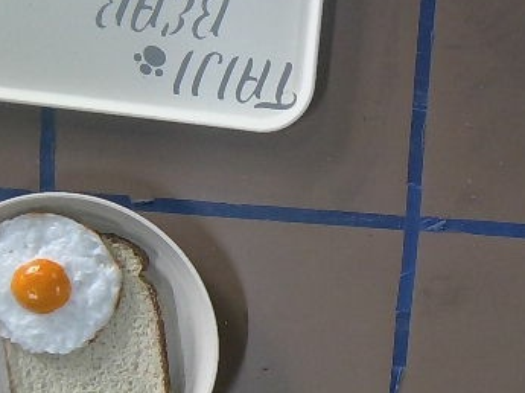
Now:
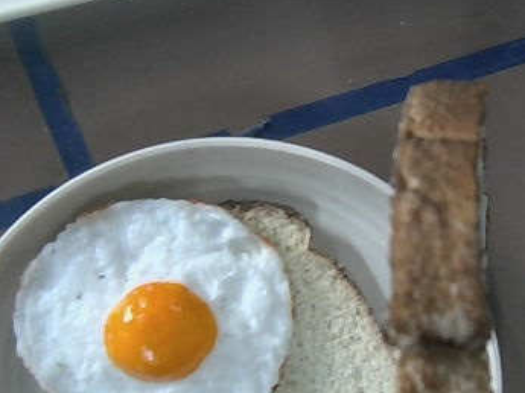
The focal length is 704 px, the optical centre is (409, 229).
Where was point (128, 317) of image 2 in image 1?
[29, 272]
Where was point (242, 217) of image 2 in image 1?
[110, 244]
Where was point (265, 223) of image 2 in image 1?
[122, 252]
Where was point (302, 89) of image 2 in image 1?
[176, 190]
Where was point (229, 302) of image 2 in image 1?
[82, 285]
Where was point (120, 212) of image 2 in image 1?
[49, 218]
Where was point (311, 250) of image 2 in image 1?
[139, 276]
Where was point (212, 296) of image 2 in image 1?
[74, 279]
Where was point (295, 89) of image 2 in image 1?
[173, 189]
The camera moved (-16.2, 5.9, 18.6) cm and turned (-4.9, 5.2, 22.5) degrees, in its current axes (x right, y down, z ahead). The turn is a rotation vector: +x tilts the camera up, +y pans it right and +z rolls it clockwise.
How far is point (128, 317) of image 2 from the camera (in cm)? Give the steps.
Same point in image 1: (29, 272)
Lens distortion: small
Without the rotation = (29, 272) rotated by (4.9, -5.2, -22.5) degrees = (-15, 375)
Disparity in x = -15 - 128 = -143 px
Pixels from centre = -15 - 409 = -424 px
Depth = (focal length * move right - pixels from centre * move ahead) / disparity = (704 * (-16.2) - (-424) * 18.6) / (-143) = (-11404.8 - (-7886.4)) / (-143) = -3518.4 / (-143) = 24.6 cm
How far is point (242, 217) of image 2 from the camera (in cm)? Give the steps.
Same point in image 1: (110, 244)
Lens distortion: small
Without the rotation = (110, 244) rotated by (4.9, -5.2, -22.5) degrees = (53, 315)
Disparity in x = 53 - 242 = -189 px
Pixels from centre = 53 - 409 = -356 px
Depth = (focal length * move right - pixels from centre * move ahead) / disparity = (704 * (-16.2) - (-356) * 18.6) / (-189) = (-11404.8 - (-6621.6)) / (-189) = -4783.2 / (-189) = 25.3 cm
